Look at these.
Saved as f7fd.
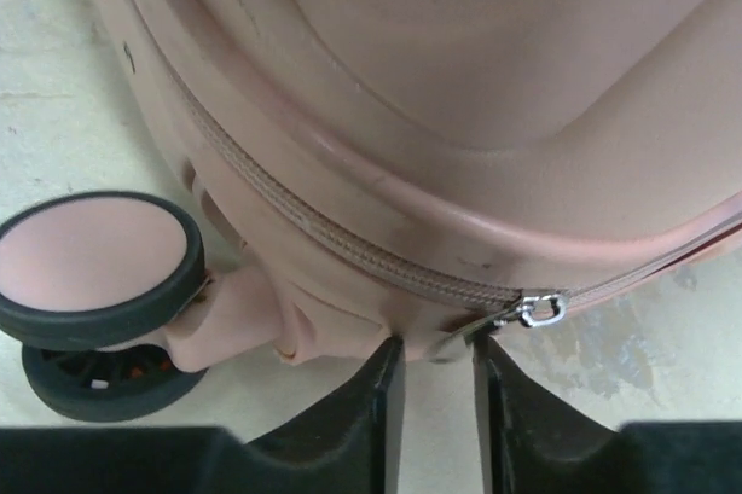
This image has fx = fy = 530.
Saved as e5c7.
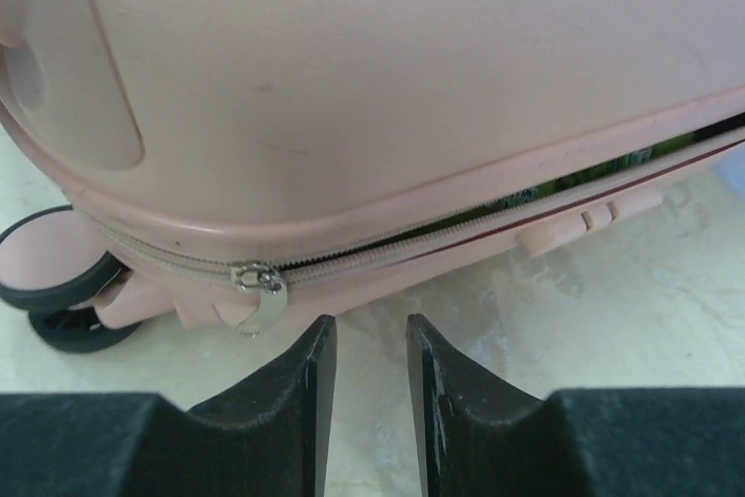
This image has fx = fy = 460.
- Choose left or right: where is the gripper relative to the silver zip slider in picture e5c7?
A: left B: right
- B
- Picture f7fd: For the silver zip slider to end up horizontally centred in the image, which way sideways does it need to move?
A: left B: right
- A
